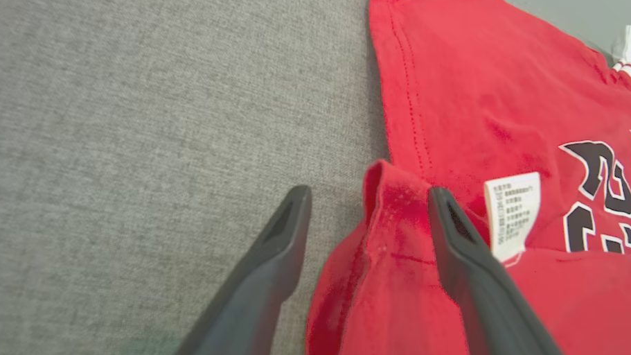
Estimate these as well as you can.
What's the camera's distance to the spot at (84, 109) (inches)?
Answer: 4.6 in
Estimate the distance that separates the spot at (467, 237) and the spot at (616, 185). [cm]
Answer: 20.5 cm
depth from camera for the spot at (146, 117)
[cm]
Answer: 12.3 cm
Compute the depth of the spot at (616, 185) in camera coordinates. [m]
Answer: 0.203 m
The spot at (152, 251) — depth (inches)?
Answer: 4.3 in
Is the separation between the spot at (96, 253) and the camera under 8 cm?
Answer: no
